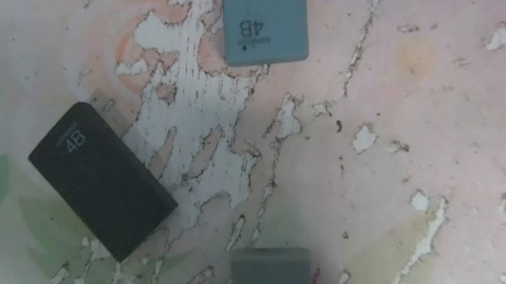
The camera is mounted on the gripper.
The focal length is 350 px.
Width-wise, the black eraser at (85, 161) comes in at 2.5 cm.
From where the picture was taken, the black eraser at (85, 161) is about 10.7 cm away.
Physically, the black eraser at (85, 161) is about 4.3 cm in length.
